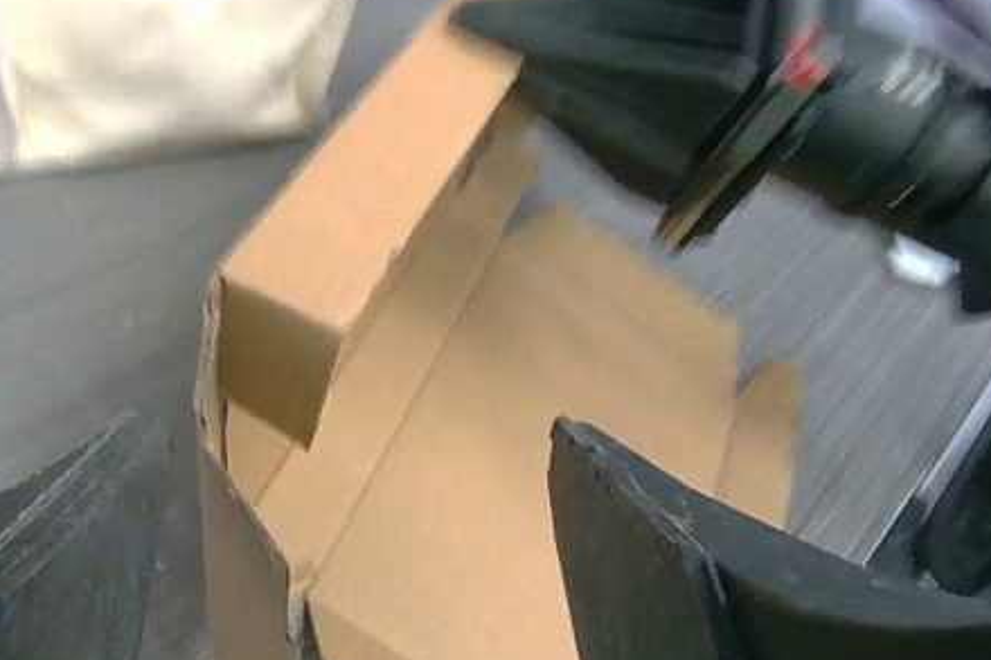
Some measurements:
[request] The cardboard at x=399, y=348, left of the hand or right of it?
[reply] right
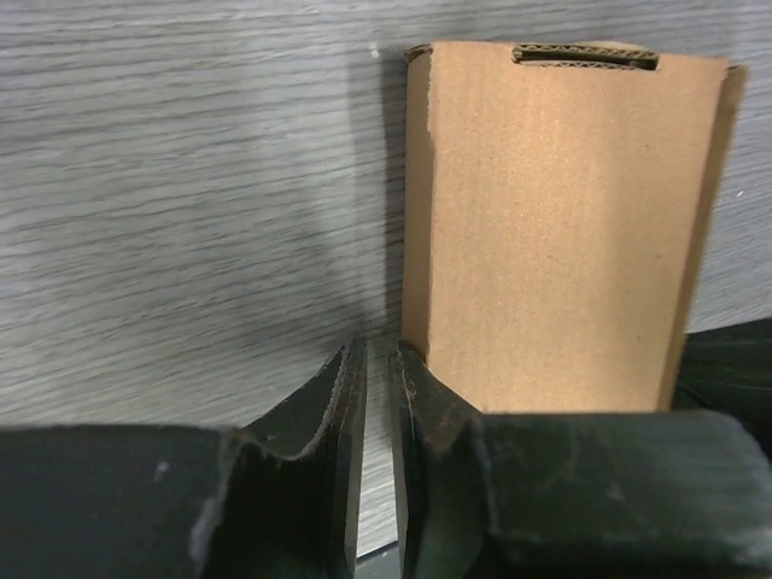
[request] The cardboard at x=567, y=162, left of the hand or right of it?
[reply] right
